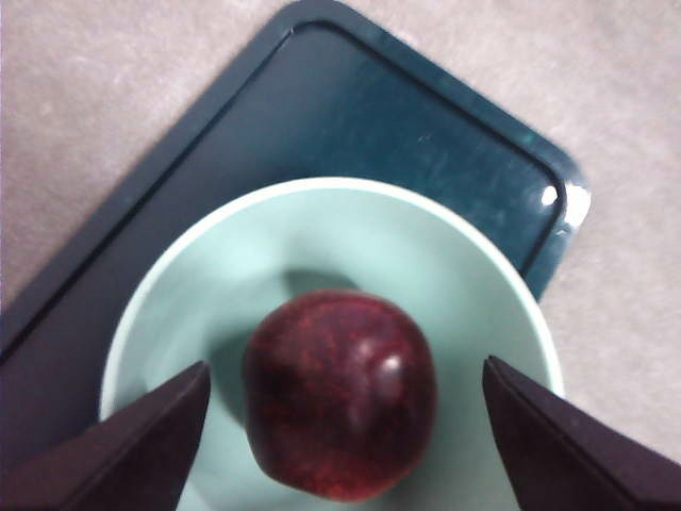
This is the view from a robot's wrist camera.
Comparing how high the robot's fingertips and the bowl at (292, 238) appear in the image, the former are lower.
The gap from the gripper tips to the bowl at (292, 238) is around 55 mm.
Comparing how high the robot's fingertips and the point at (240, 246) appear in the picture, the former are lower.
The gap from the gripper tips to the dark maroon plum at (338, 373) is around 3 mm.
